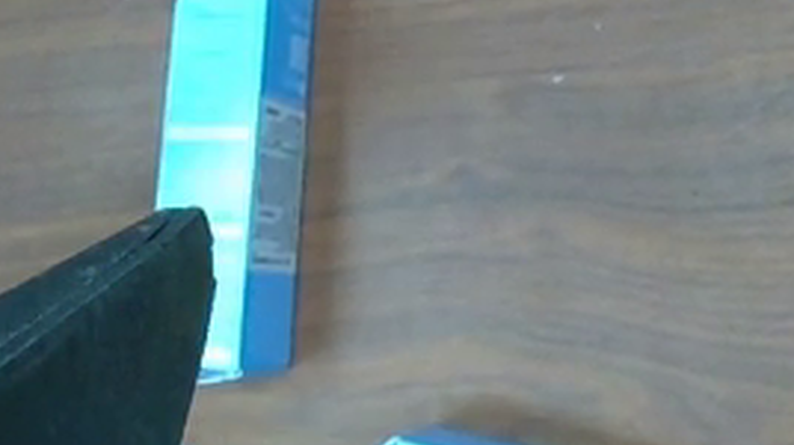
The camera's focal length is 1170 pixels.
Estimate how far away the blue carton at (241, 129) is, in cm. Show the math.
Physical size ≈ 4.6 cm
Opposite edges: (163, 124), (305, 133)
Size in the image = sqrt((305 - 163)^2 + (133 - 124)^2) = 142 px
Distance from the camera = focal length * physical size / size in the image = 1170 * 4.6 / 142 = 37.9 cm
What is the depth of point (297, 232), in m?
0.388
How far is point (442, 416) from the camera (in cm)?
37.2
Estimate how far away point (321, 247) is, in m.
0.390
